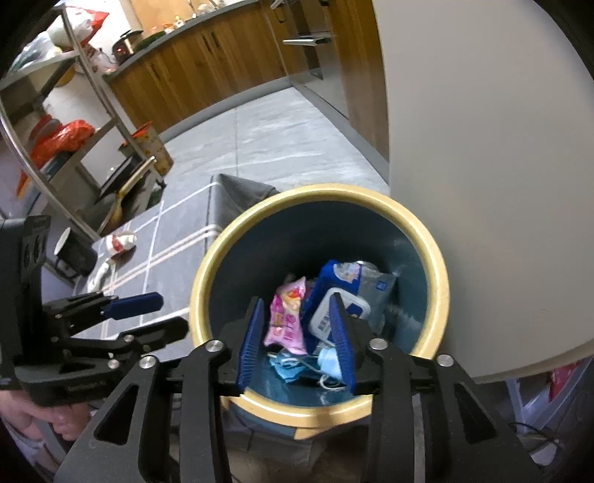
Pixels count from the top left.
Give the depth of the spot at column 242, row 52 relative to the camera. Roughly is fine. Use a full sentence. From the viewpoint of this photo, the spot at column 242, row 52 is 110 cm away.
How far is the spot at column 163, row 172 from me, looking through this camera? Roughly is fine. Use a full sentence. The spot at column 163, row 172 has a depth from the camera of 106 cm.
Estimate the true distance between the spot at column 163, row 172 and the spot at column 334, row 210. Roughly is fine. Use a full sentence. Going straight from the spot at column 163, row 172 to the spot at column 334, row 210 covers 117 cm.
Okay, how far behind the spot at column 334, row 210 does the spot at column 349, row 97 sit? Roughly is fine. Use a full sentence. The additional distance from the camera to the spot at column 349, row 97, beyond the spot at column 334, row 210, is 27 cm.
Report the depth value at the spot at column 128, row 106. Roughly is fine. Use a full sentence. The photo places the spot at column 128, row 106 at a depth of 111 cm.
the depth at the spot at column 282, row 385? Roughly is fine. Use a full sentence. From the viewpoint of this photo, the spot at column 282, row 385 is 26 cm away.
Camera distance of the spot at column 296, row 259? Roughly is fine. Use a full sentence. In camera coordinates, the spot at column 296, row 259 has a depth of 35 cm.
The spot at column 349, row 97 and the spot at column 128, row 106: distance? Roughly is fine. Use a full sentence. The direct distance between the spot at column 349, row 97 and the spot at column 128, row 106 works out to 164 cm.
